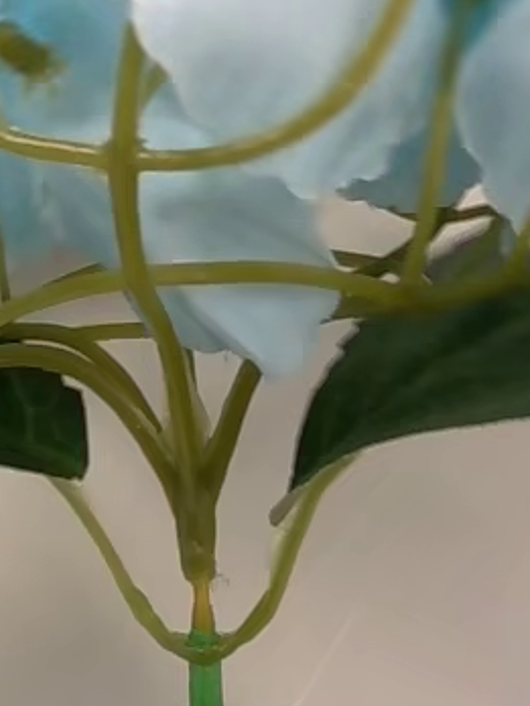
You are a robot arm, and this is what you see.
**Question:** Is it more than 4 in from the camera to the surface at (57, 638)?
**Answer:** Yes.

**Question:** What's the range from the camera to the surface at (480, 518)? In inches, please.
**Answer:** 6.8 in.

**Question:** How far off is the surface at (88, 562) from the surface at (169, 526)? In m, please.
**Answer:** 0.023 m.

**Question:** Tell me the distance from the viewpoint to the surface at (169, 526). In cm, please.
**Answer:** 19.0 cm.

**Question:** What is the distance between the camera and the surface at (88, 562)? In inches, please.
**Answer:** 7.6 in.

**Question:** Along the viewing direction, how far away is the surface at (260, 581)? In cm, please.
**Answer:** 18.2 cm.

